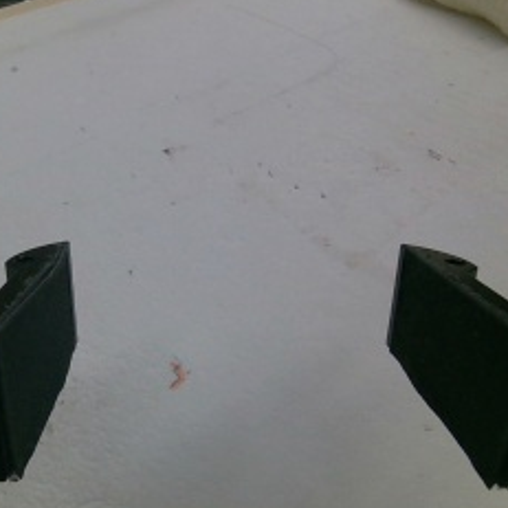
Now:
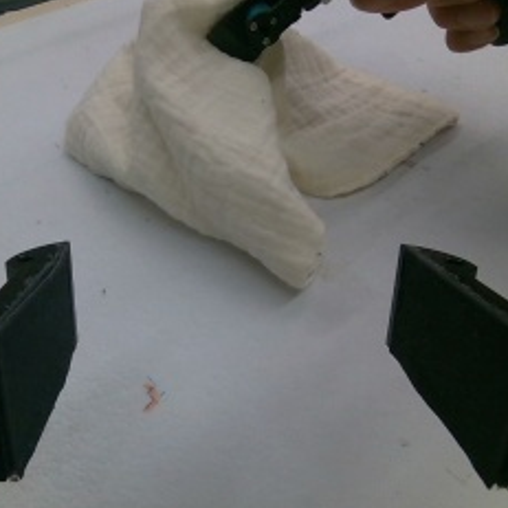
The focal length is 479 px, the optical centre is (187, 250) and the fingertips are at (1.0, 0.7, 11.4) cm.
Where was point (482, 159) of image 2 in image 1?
out of view
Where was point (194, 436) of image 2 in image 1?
[219, 414]
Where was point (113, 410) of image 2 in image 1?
[139, 386]
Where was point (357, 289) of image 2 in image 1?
[382, 276]
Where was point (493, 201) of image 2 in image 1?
out of view
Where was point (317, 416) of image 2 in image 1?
[341, 398]
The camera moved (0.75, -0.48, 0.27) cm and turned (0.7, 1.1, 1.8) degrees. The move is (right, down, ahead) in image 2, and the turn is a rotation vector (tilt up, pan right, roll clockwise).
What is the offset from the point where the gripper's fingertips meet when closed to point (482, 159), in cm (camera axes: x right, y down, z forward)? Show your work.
Match in image 1: out of view, so can't triangulate
Depth ~ 26.2 cm
Right of the camera ~ 16.3 cm
Down from the camera ~ -5.1 cm
From the fingertips = (right, down, depth) - fingertips = (16.3, -5.1, 26.2) - (1.0, 0.7, 11.4) = (15.3, -5.8, 14.8) cm
Between the fingers? no
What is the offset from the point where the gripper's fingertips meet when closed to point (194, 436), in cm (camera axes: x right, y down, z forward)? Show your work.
Match in image 1: (219, 414)
Lens distortion: small
Without the rotation = (219, 414) rotated by (-0.7, -1.1, -1.8) degrees = (215, 419)
Parallax in x = 215 - 194 = 21 px
Pixels from centre = 215 - 187 = 28 px
Depth = (focal length * move right - pixels from centre * move ahead) / parallax = (479 * 0.75 - 28 * 0.27) / 21 = (359.25 - 7.56) / 21 = 351.69 / 21 = 16.7 cm
Right of the camera = (x - centre x) * depth / focal length = (194 - 187) * 16.7 / 479 = 0.2 cm
Down from the camera = (y - centre y) * depth / focal length = (436 - 250) * 16.7 / 479 = 6.5 cm
From the fingertips = (right, down, depth) - fingertips = (0.2, 6.5, 16.7) - (1.0, 0.7, 11.4) = (-0.8, 5.8, 5.3) cm
Between the fingers? no
